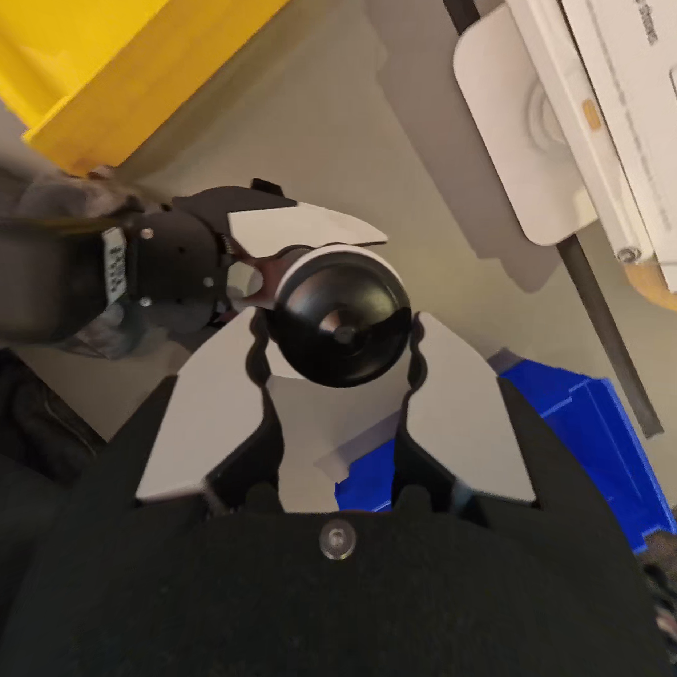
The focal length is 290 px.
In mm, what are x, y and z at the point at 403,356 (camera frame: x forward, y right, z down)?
(356, 79, 22)

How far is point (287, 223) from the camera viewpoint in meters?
0.169

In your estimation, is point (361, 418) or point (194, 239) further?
point (361, 418)

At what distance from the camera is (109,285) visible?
0.487ft

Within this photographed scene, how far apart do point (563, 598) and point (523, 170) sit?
374 mm

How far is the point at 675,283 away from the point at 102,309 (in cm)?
36.0

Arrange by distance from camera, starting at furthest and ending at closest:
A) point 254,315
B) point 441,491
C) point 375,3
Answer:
point 375,3, point 254,315, point 441,491

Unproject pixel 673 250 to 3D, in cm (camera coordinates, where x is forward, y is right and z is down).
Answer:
(19.6, 22.7, -6.0)

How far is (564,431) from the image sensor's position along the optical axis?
0.380 metres

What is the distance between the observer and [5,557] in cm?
25.2

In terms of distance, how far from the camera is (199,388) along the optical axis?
0.274 ft

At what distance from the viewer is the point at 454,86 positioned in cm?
28.7

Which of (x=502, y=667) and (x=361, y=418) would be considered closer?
(x=502, y=667)

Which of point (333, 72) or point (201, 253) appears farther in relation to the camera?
point (333, 72)

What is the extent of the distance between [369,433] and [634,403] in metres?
0.350

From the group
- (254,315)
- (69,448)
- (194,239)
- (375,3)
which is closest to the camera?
(254,315)

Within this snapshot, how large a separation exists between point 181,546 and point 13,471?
1.289 feet

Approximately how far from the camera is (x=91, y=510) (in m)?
0.056

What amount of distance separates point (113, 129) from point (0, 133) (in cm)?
14.7

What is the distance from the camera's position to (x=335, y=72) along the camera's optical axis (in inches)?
11.07

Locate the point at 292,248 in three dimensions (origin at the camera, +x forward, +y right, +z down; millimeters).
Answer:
(172, -27, -53)

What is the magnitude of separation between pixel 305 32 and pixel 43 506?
0.522 metres

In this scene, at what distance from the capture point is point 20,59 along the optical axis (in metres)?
0.265
